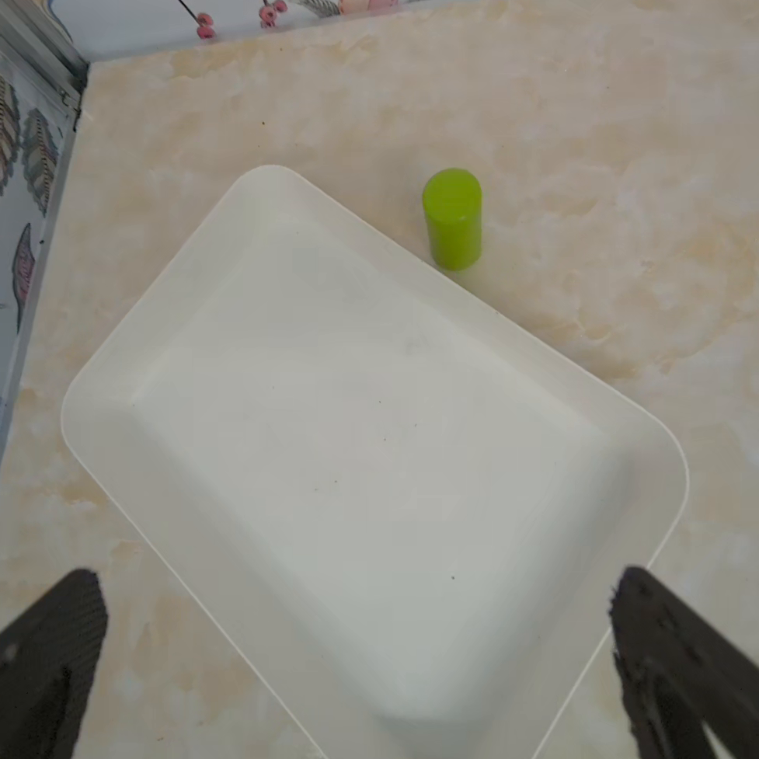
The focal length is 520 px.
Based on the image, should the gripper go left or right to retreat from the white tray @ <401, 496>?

left

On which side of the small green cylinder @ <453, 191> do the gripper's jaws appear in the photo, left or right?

left

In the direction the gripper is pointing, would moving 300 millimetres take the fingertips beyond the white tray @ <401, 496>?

yes

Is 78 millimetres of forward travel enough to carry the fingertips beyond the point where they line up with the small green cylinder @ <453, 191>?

no

